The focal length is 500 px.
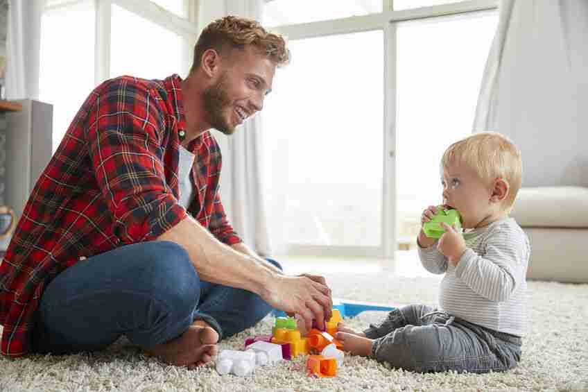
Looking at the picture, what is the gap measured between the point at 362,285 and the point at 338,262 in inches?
54.0

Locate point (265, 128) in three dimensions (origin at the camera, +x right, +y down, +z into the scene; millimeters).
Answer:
(-238, -570, 4262)

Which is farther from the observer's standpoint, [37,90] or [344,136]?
[344,136]

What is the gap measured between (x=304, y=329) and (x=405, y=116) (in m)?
3.28

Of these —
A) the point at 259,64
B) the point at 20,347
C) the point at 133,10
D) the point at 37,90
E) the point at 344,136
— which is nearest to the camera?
the point at 20,347

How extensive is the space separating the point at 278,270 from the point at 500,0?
3148 mm

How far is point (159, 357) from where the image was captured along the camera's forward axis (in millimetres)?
1035

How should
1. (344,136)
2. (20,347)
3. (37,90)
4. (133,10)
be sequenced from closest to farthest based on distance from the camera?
(20,347), (37,90), (133,10), (344,136)

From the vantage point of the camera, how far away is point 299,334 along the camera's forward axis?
1117mm

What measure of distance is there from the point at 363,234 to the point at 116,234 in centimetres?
330

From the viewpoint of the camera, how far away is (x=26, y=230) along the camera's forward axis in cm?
98

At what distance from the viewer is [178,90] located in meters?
1.14

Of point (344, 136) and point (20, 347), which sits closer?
point (20, 347)

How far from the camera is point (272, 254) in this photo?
13.4 ft

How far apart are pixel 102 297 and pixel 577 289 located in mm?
2111

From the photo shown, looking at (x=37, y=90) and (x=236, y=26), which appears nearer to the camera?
(x=236, y=26)

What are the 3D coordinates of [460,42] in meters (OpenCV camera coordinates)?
(1.32, -1.22, 3.99)

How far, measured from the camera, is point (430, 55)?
4086mm

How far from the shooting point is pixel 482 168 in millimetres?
1050

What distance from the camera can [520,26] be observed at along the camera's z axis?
11.6 ft

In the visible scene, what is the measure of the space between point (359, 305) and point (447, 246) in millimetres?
640

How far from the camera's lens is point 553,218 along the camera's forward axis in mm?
2521

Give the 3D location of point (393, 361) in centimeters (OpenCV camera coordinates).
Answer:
(20, 33, 101)
